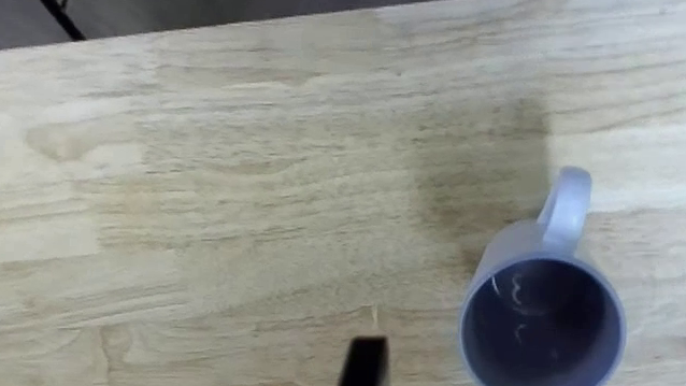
1. Where along the depth axis is the spot at x=102, y=257, counting from the camera? Tell me briefly.
Somewhere near 56.4 cm.
2. Can you tell how far the spot at x=211, y=49 is from the camera? Tell me briefly.
Its depth is about 52.4 cm.
3. Judge whether the spot at x=595, y=363 lies more than 20 cm away from the camera. (Y/N)
Y
4. Which one's nearer, the spot at x=158, y=6 or the spot at x=557, y=285? Tell me briefly.
Pretty sure it's the spot at x=557, y=285.
5. Estimate how far from the lens the spot at x=125, y=137 is. Tell me briefly.
That's 54.6 cm.
6. What depth does the camera see the spot at x=663, y=15 at? Tell me briefly.
About 46.1 cm from the camera.
